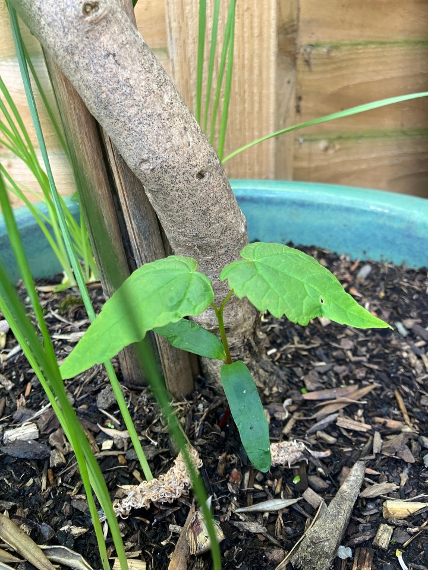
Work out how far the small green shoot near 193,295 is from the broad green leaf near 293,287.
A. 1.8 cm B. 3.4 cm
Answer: B
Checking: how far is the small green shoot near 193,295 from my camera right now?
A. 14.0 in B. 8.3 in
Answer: B
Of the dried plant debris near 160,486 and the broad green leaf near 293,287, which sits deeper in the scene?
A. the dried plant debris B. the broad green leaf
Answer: A
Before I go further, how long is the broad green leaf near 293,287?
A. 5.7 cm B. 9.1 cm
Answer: A
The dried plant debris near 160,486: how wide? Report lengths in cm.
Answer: 1.2 cm
